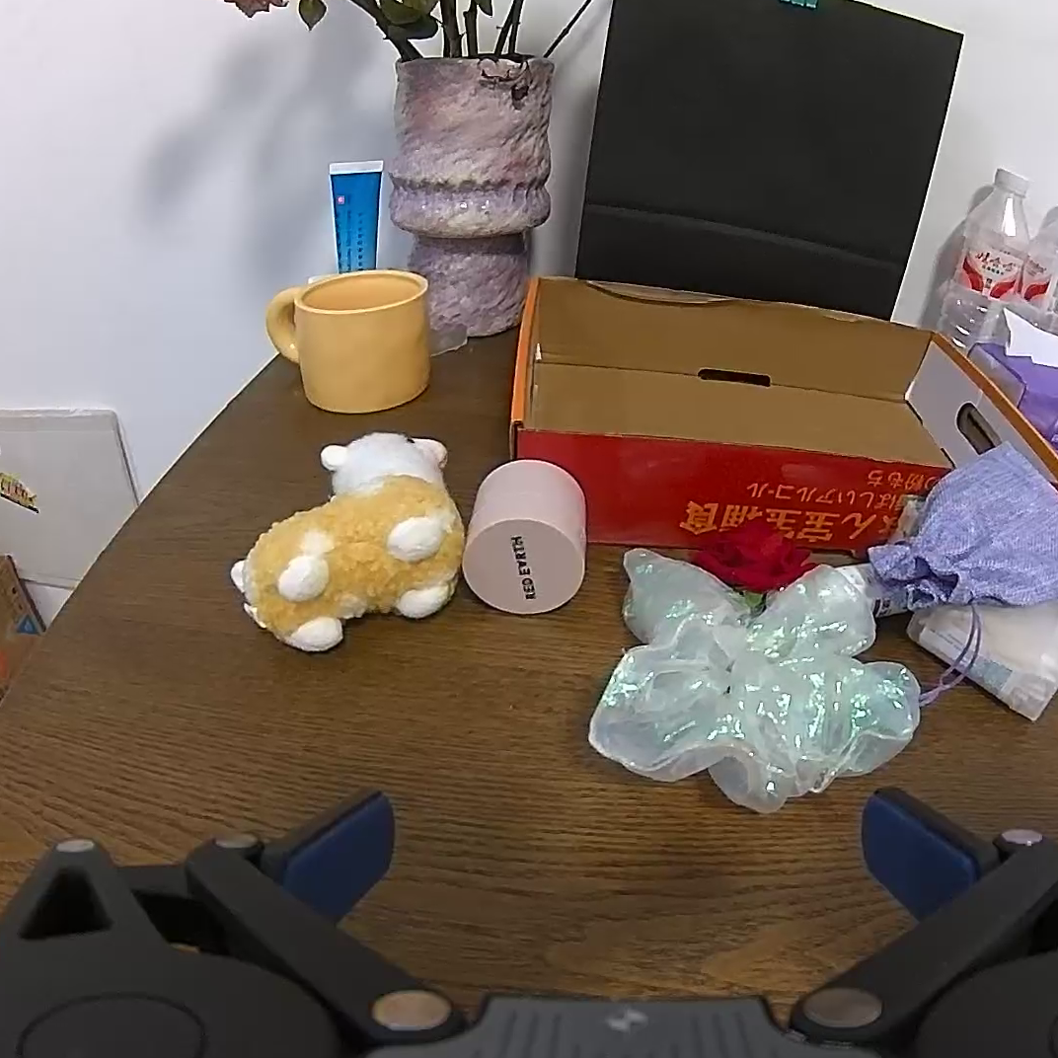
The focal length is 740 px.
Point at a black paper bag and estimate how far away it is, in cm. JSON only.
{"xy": [765, 140], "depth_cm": 44.5}
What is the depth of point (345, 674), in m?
0.30
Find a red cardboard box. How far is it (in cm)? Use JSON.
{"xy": [694, 416], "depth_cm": 50.2}
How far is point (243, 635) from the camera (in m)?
0.31
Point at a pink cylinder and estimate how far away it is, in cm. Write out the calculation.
Pixel: (524, 564)
Endpoints: (522, 613), (528, 460)
Apparent size = √((528 − 522)² + (613 − 460)²) = 153 px
Physical size ≈ 7.1 cm
Distance = focal length × physical size ÷ apparent size = 740 × 7.1 ÷ 153 = 34.3 cm
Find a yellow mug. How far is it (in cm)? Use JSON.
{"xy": [353, 332], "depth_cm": 42.6}
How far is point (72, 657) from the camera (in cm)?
28.4
